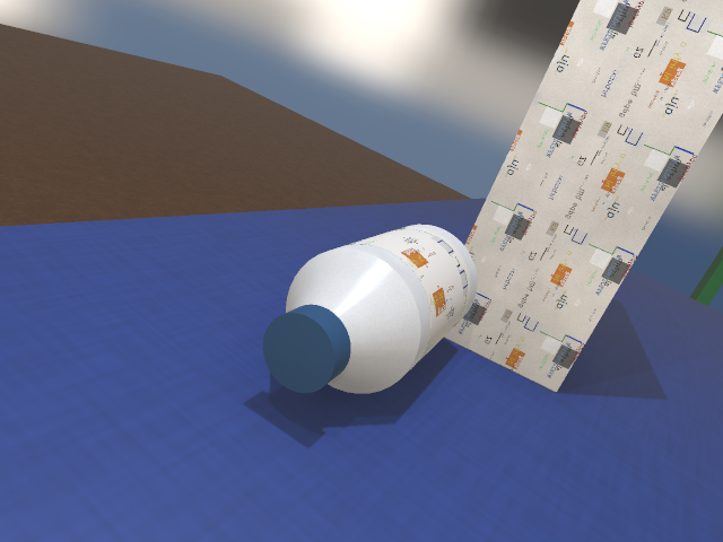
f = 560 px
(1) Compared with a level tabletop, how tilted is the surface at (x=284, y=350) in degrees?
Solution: 90
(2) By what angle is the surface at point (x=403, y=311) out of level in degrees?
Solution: 56
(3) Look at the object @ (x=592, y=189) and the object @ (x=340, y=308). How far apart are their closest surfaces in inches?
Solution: 0.5
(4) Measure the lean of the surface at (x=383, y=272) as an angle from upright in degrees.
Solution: 54
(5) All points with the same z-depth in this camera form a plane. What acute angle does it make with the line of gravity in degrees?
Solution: 20
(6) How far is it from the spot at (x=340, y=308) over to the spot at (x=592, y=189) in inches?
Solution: 6.6
